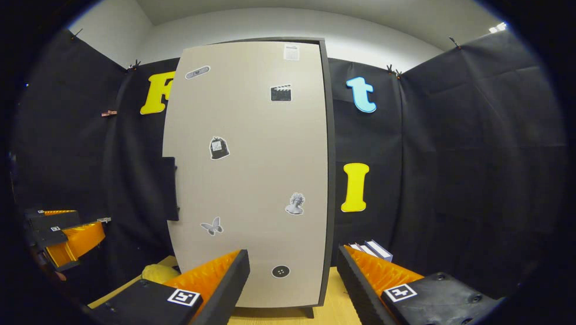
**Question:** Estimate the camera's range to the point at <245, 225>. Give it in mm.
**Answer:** About 367 mm.

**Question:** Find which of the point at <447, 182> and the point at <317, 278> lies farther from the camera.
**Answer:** The point at <447, 182>.

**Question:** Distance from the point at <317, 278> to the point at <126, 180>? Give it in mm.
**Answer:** About 956 mm.

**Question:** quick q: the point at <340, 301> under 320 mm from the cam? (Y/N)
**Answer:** N.

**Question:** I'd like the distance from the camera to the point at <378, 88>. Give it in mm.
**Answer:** About 1113 mm.

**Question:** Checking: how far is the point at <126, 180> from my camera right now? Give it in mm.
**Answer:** About 676 mm.

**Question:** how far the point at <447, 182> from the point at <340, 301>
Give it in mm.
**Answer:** About 827 mm.

